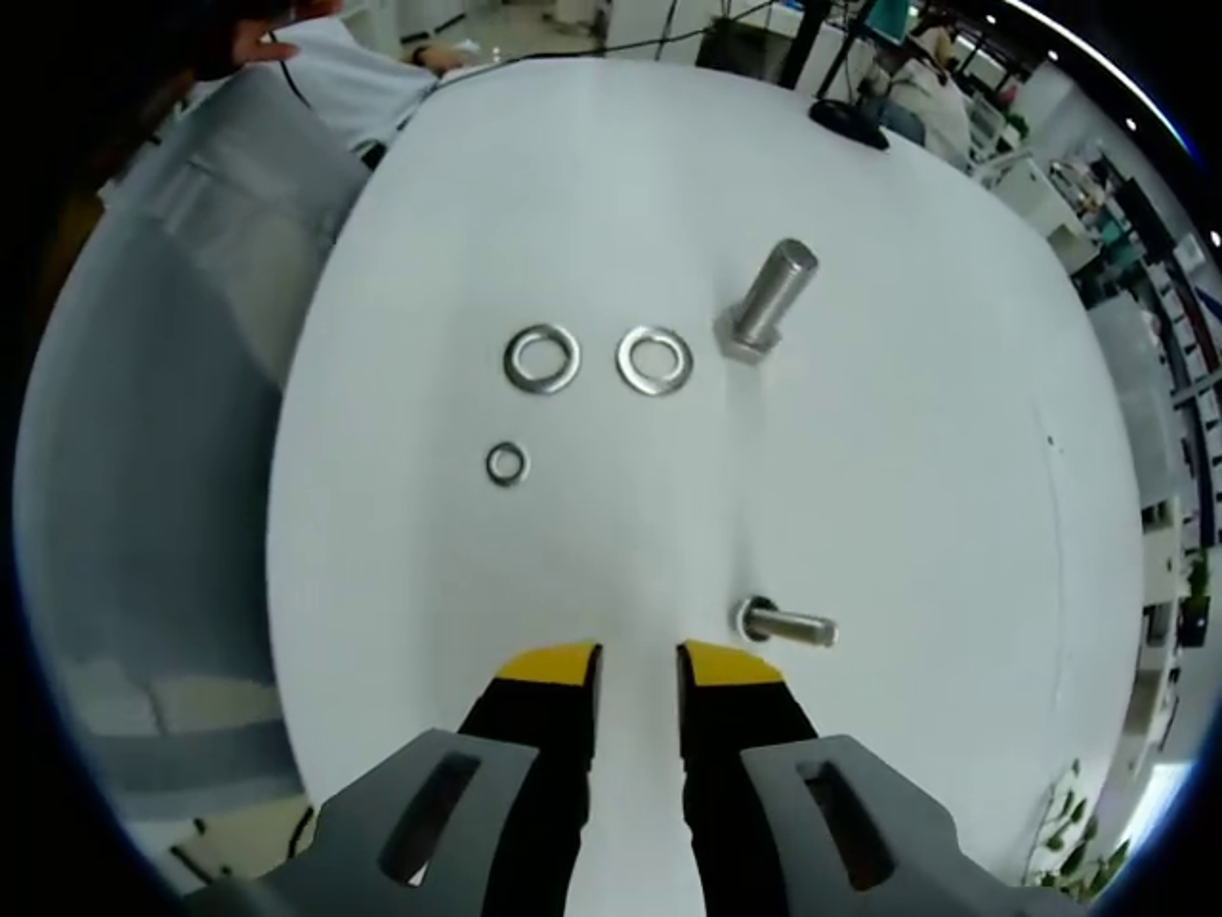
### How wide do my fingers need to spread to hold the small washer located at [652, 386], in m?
roughly 0.035 m

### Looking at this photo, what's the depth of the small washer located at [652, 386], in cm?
roughly 17.9 cm

